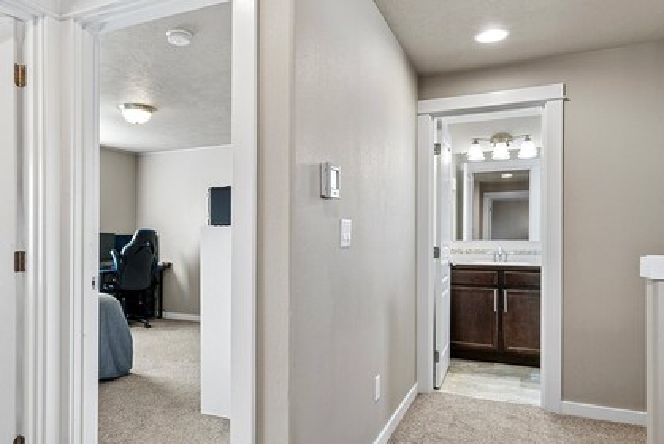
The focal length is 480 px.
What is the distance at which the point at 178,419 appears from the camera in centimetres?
283

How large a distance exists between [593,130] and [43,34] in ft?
10.3

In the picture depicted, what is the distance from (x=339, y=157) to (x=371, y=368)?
1.08m

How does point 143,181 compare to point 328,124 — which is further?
point 143,181

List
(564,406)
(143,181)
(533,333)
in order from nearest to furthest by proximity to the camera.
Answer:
(564,406)
(533,333)
(143,181)

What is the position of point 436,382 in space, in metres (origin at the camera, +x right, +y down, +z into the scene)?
(0.75, 1.19, 3.59)

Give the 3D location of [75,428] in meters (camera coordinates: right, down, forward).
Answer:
(-1.04, 0.84, 1.79)

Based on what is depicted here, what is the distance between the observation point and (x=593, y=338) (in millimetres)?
3192

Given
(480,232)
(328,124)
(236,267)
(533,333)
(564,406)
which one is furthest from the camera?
(480,232)

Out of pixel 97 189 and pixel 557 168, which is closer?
pixel 97 189

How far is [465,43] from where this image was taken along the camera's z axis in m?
3.01

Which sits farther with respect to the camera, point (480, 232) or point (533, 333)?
point (480, 232)

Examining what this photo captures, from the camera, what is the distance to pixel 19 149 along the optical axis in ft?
5.89

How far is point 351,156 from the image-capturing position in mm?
2061

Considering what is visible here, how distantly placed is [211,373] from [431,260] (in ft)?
5.63

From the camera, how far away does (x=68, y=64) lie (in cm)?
182

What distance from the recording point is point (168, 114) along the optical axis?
4.81 metres

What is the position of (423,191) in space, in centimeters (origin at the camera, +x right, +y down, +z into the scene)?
(63, -22, 349)

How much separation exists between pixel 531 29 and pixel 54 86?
2511 millimetres

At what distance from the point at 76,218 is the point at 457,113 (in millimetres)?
2661

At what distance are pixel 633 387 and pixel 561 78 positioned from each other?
1.98 metres

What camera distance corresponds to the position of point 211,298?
3.03 metres

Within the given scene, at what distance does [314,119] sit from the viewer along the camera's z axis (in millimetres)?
1693
